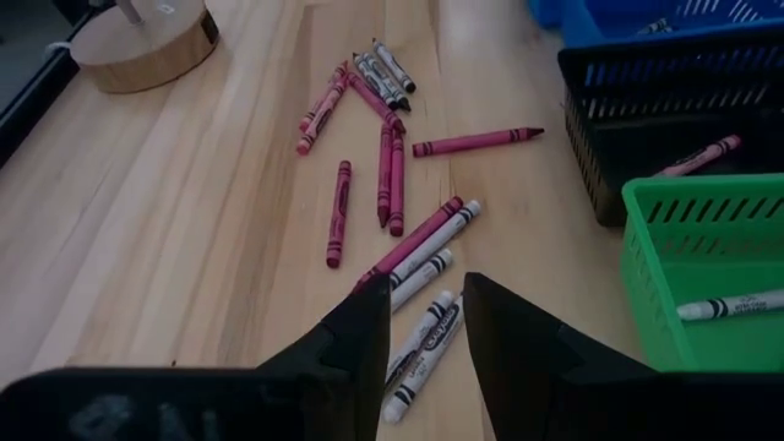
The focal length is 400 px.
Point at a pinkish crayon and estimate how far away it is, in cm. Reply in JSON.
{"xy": [467, 142], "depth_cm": 27.7}
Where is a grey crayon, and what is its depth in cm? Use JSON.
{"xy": [380, 48], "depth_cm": 35.8}
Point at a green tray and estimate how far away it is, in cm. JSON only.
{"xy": [703, 240], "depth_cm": 19.6}
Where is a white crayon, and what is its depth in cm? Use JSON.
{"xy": [447, 326], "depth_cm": 20.2}
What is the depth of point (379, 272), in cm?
22.6
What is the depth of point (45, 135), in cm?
36.4
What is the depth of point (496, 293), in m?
0.092
